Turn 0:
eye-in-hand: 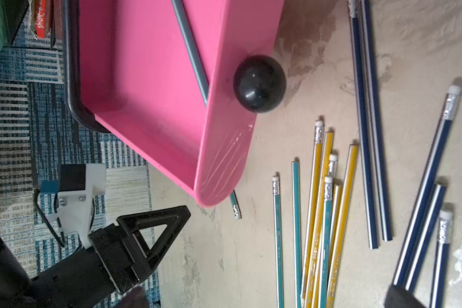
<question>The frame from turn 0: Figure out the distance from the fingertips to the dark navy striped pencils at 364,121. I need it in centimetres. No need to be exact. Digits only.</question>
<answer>16</answer>
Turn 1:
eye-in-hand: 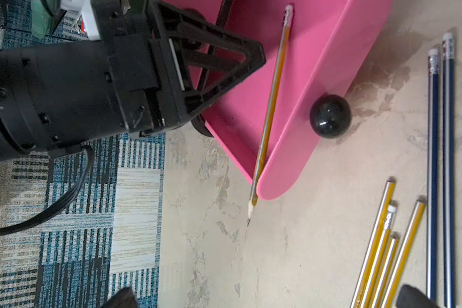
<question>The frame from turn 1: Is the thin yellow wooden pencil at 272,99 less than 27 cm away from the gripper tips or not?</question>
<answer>Yes</answer>
